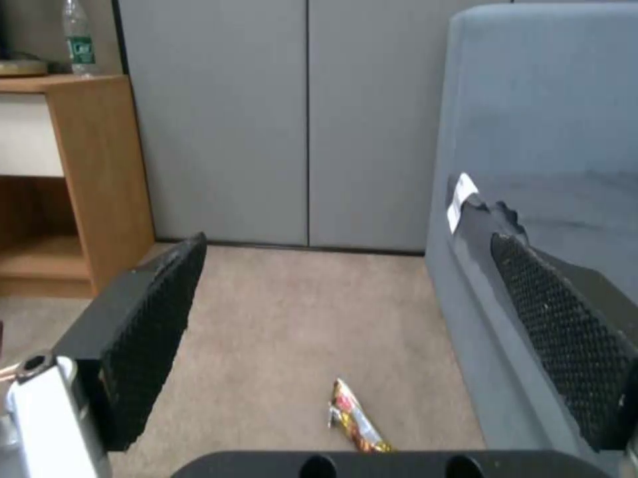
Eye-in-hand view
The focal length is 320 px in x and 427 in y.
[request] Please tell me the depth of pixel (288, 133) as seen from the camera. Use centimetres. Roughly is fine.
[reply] 104 cm
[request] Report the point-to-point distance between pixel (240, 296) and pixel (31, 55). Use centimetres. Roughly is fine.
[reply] 87 cm
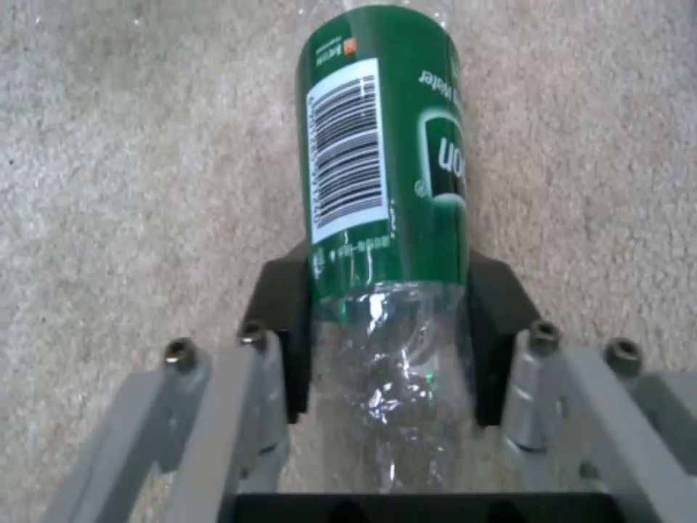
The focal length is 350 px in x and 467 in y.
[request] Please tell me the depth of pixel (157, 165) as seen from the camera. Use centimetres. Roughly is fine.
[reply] 16 cm
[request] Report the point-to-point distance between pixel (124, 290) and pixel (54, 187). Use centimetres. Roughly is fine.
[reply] 5 cm
